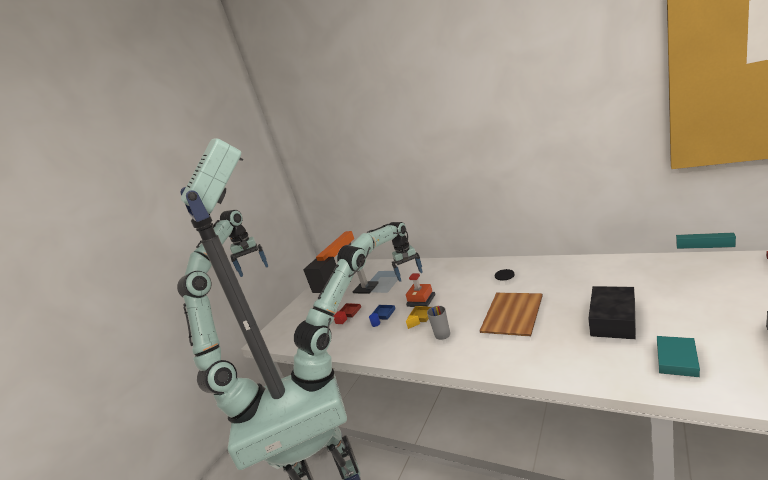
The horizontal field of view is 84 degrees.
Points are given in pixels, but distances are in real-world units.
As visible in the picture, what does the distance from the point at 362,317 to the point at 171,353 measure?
1.117 meters

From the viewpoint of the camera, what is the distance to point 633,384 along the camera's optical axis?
4.206ft

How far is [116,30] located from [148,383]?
1.812 meters

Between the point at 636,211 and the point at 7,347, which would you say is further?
the point at 636,211

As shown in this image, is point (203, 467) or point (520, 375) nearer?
point (520, 375)

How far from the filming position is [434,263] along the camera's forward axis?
236.7cm

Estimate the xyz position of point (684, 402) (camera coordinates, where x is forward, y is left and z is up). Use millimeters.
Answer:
(1182, -837, -453)

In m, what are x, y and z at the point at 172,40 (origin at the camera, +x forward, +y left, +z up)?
(2.405, 1.199, 1.131)

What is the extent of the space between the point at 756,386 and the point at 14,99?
2829 millimetres

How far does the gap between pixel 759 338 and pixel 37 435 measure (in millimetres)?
2724

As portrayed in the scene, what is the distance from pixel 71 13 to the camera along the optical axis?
1977mm

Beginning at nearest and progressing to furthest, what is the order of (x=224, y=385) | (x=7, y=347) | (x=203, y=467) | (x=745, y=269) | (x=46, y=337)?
(x=224, y=385) < (x=745, y=269) < (x=7, y=347) < (x=46, y=337) < (x=203, y=467)

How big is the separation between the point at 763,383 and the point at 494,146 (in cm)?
154.3

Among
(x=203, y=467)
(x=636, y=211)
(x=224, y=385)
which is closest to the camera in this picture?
(x=224, y=385)

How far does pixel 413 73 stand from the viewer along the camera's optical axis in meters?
2.353

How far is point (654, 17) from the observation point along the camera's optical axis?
1.782 metres

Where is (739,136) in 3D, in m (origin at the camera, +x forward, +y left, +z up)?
(1.779, -1.491, 0.434)

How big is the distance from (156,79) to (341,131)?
1070mm

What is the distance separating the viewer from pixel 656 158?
2013mm

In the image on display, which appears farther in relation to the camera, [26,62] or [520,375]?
[26,62]

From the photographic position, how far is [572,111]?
6.834ft

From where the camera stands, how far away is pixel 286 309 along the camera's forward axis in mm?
2355

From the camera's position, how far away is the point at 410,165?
262.6 cm
